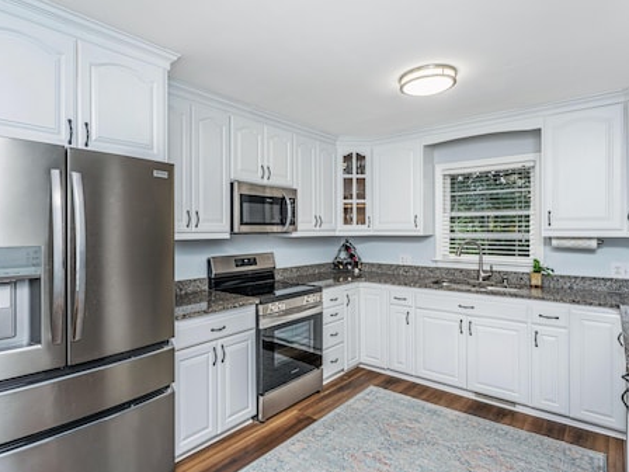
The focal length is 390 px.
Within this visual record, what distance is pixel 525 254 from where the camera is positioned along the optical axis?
3673mm

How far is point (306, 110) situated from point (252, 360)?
6.68ft

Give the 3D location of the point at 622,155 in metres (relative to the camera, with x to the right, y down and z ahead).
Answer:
(2.21, -0.58, 2.89)

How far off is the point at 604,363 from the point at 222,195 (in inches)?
115

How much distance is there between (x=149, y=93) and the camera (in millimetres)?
2105

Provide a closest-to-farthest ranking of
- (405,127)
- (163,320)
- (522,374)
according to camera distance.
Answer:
1. (163,320)
2. (522,374)
3. (405,127)

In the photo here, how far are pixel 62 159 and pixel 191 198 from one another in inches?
45.3

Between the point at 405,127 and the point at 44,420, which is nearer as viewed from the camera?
the point at 44,420

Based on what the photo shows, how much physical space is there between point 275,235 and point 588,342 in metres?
2.63

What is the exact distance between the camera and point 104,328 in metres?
1.74

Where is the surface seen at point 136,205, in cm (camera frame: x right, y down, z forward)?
(-87, -15, 186)

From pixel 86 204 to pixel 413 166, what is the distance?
3.11 metres

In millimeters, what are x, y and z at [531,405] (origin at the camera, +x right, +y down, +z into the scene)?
(1632, 1278, 3035)

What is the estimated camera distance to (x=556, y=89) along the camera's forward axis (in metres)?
2.82

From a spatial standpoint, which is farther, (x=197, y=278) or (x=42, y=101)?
(x=197, y=278)

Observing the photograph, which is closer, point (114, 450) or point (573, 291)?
point (114, 450)

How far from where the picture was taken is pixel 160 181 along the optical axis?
1.97 metres

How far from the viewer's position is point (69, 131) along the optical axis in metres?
1.79

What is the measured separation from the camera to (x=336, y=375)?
3.66 m

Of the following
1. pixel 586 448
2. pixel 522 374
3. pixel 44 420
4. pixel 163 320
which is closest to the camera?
pixel 44 420

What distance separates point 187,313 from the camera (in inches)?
89.7

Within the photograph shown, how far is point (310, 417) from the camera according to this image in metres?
2.94

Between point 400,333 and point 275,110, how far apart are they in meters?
2.30
